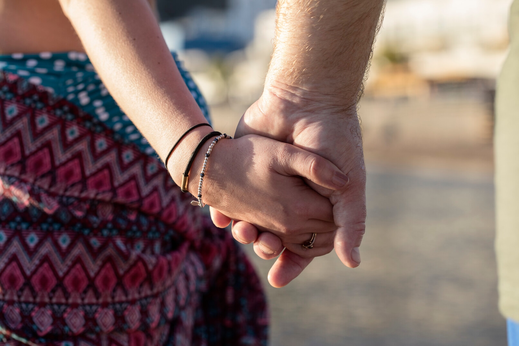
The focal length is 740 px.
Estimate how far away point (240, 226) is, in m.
0.522
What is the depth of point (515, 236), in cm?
61.4
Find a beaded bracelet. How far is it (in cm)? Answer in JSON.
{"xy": [203, 170], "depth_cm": 50.7}
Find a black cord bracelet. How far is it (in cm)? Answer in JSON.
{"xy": [192, 159], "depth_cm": 50.5}
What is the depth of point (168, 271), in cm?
63.9
